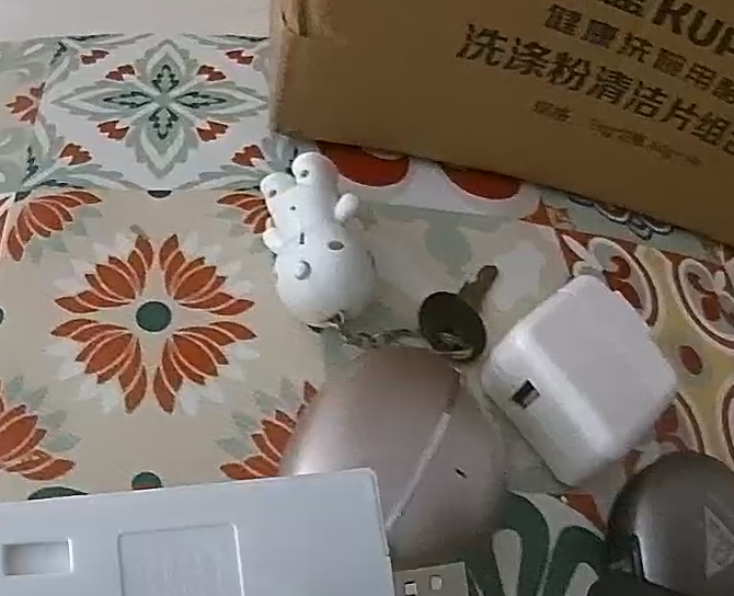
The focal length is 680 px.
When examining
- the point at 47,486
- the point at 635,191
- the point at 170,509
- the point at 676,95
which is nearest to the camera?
the point at 170,509

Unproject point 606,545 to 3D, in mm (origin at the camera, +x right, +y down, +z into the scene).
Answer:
(69, 62, 170)

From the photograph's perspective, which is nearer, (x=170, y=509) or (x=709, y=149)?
(x=170, y=509)

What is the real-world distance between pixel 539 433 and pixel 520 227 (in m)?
0.085

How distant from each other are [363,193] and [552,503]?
0.113 meters

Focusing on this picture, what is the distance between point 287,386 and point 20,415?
69 mm

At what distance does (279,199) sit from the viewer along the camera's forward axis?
0.188m

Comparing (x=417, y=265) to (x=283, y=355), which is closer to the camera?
(x=283, y=355)

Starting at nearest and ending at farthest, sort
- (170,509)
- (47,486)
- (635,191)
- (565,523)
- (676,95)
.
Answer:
(170,509)
(47,486)
(565,523)
(676,95)
(635,191)

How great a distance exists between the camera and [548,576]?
0.528 feet

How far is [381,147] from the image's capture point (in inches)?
9.02

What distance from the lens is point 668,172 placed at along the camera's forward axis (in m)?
0.233

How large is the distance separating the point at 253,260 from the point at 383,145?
0.216 feet

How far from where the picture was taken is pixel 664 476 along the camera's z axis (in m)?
0.161

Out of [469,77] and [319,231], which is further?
[469,77]

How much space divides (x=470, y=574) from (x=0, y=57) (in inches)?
9.97

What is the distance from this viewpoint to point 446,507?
13.6 centimetres

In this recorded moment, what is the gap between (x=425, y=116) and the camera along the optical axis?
0.712 feet

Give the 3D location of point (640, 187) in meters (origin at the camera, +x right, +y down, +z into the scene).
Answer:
(0.105, -0.046, 0.241)

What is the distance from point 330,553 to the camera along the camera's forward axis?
0.332 ft

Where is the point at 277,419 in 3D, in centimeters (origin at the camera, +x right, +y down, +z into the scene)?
(-2.2, 3.1, 16.7)

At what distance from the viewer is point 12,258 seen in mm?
177

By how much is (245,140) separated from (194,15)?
0.091 metres
